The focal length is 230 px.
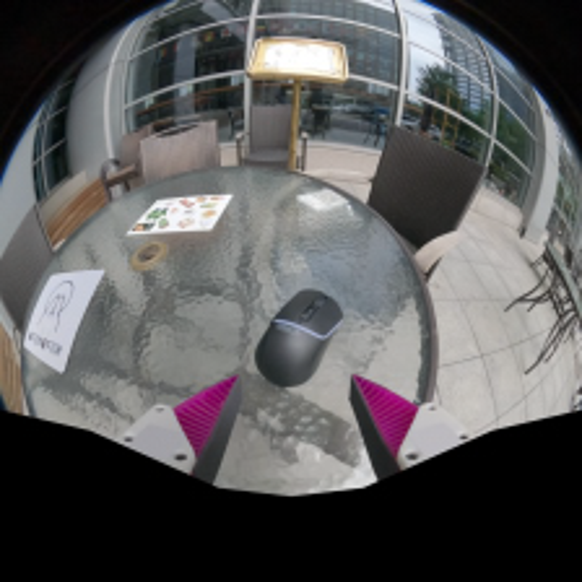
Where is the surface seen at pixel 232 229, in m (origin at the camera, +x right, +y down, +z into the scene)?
(-0.105, -0.107, 0.386)

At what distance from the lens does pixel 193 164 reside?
109.9 centimetres

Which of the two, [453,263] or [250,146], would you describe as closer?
[453,263]

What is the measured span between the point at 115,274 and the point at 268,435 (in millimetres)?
352

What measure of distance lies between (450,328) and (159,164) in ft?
6.666

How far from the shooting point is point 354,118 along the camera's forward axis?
6.938 feet

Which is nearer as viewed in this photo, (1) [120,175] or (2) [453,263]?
(2) [453,263]

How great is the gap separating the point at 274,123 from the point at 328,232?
218.2 cm

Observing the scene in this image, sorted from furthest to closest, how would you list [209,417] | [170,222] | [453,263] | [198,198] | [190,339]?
[453,263] → [198,198] → [170,222] → [190,339] → [209,417]

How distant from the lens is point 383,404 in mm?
108

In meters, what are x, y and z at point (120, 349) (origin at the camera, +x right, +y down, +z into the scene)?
(-0.218, 0.076, 0.220)

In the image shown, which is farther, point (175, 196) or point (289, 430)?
point (175, 196)

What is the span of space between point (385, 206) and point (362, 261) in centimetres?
82.0

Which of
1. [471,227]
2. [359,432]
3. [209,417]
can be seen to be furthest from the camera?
[471,227]

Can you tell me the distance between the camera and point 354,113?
2060mm

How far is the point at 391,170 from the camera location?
2.920 ft

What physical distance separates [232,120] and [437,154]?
2481 millimetres

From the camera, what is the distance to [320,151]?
2.338 m

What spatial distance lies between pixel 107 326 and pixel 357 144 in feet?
10.100

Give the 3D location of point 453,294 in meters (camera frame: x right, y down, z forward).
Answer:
(1.181, 0.034, 1.348)

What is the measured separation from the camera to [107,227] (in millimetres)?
417

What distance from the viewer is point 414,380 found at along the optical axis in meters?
0.215

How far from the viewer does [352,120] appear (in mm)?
2149
